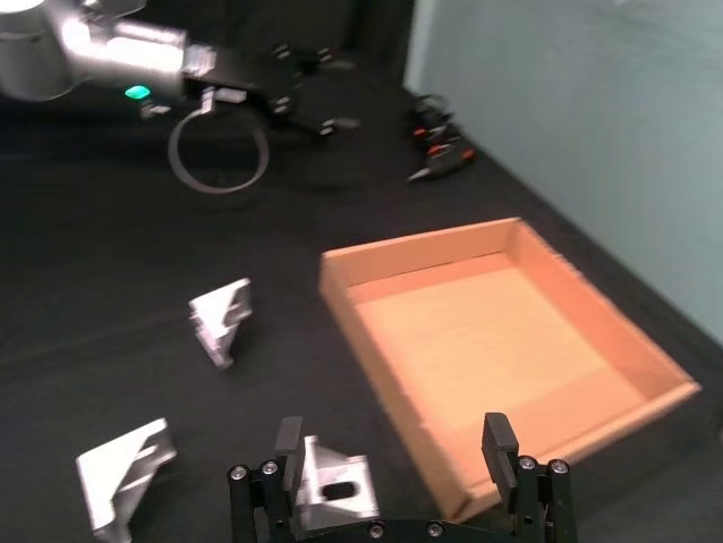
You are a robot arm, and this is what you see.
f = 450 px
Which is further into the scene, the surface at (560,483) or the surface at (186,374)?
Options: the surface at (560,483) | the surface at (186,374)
the surface at (186,374)
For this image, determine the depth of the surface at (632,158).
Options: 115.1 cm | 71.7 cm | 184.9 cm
71.7 cm
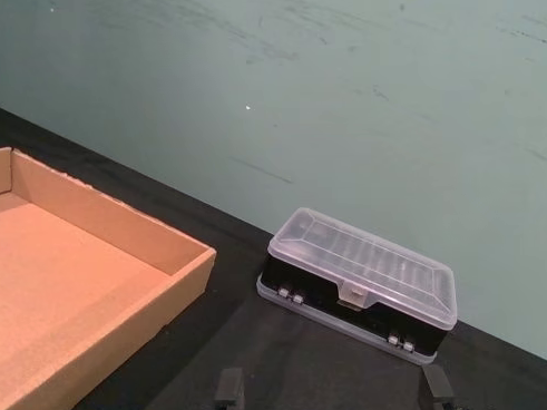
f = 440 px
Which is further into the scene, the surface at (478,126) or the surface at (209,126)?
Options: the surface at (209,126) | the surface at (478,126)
the surface at (209,126)
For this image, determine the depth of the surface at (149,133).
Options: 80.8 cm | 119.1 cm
80.8 cm
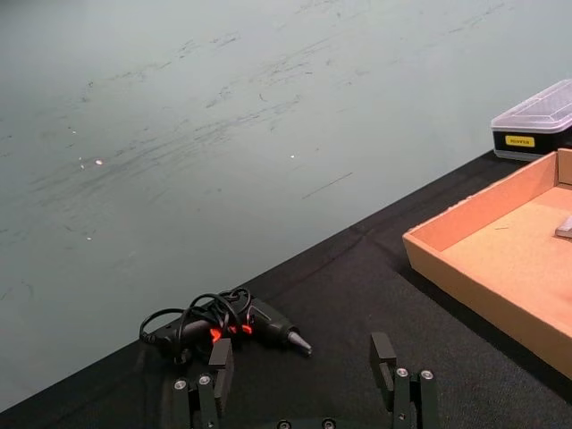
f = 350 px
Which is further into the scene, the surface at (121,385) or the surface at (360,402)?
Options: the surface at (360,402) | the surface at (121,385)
the surface at (121,385)
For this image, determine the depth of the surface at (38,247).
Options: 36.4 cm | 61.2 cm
61.2 cm
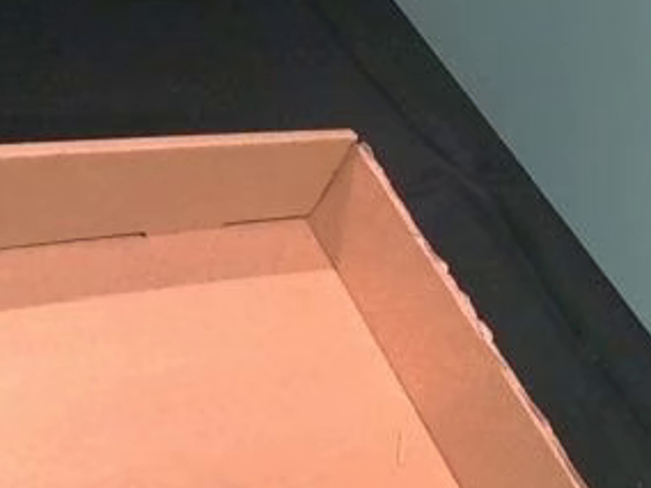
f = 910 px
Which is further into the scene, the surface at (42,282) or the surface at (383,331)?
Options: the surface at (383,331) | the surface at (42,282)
the surface at (383,331)
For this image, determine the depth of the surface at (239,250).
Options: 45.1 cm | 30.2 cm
30.2 cm
